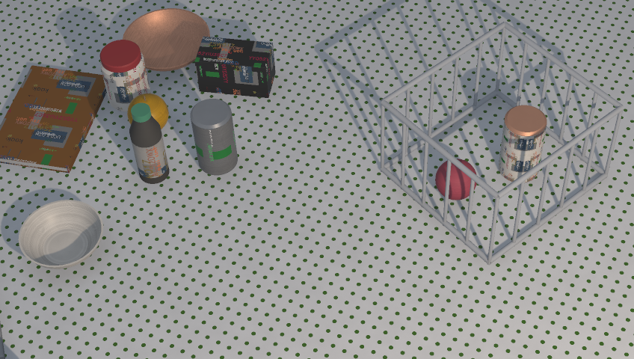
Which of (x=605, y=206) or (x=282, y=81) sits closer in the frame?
(x=605, y=206)

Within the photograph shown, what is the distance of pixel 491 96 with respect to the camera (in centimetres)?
203.0

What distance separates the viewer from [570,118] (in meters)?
2.003

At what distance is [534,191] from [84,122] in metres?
0.768

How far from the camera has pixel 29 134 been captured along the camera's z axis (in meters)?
2.008

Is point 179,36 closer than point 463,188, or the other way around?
point 463,188

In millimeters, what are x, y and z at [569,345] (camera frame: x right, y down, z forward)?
(368, 243, 1717)

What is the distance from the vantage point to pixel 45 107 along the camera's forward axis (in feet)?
6.718

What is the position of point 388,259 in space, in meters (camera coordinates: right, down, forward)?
(0.111, 0.124, 1.828)

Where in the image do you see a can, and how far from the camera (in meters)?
(522, 141), 1.835 meters

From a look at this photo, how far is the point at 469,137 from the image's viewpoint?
1.983 metres

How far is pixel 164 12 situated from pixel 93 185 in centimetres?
39.3

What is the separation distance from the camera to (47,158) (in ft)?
6.465

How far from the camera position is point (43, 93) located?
2069mm

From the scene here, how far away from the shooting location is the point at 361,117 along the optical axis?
6.636 feet

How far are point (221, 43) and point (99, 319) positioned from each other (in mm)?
546

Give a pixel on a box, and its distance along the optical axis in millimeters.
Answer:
(235,66), 2012 millimeters

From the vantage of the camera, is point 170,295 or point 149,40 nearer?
point 170,295

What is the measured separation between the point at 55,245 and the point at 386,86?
63.3 centimetres
